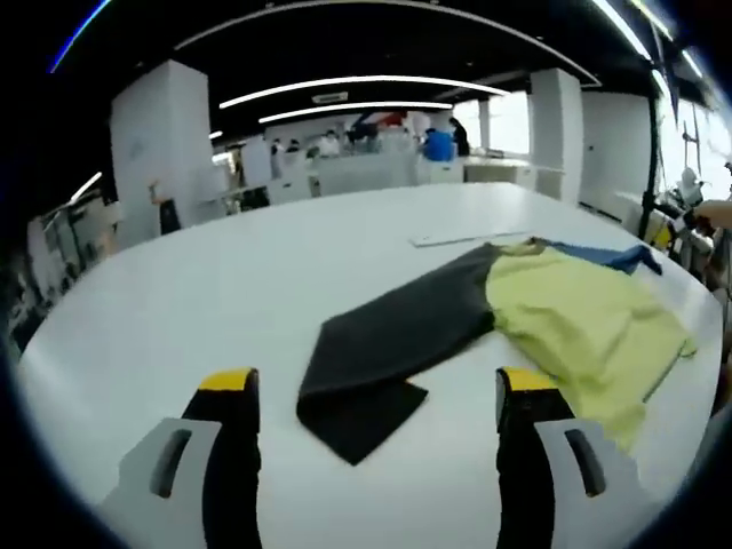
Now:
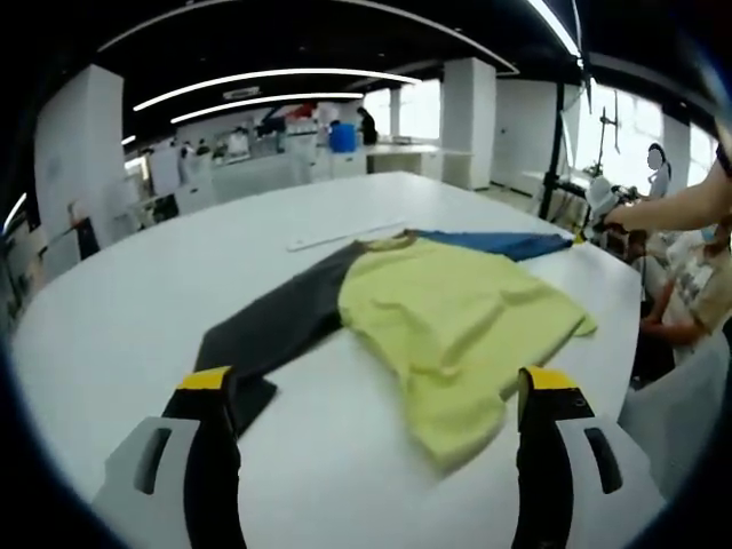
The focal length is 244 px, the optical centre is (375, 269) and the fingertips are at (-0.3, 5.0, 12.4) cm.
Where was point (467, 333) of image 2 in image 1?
[610, 344]
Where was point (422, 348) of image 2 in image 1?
[576, 355]
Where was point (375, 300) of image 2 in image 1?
[523, 303]
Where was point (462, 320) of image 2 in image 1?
[607, 331]
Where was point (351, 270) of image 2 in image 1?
[492, 271]
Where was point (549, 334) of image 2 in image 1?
[665, 352]
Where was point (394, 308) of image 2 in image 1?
[542, 313]
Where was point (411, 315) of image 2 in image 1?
[563, 321]
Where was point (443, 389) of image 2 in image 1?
[596, 396]
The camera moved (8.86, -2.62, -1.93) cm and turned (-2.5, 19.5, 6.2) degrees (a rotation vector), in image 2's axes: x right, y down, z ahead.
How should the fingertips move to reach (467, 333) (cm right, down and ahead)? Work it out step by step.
Same point in image 1: (610, 344)
Lens distortion: too large to triangulate
Depth by eye ~ 25.4 cm
Right of the camera ~ 10.3 cm
Down from the camera ~ 7.2 cm
From the fingertips = (right, down, depth) - fingertips = (10.3, 7.2, 25.4) - (-0.3, 5.0, 12.4) = (10.6, 2.2, 13.0) cm
Between the fingers? no
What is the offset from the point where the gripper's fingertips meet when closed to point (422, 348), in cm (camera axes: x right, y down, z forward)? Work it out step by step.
Same point in image 1: (576, 355)
Lens distortion: too large to triangulate
Depth by eye ~ 25.0 cm
Right of the camera ~ 5.0 cm
Down from the camera ~ 8.5 cm
From the fingertips = (right, down, depth) - fingertips = (5.0, 8.5, 25.0) - (-0.3, 5.0, 12.4) = (5.3, 3.5, 12.6) cm
Between the fingers? no
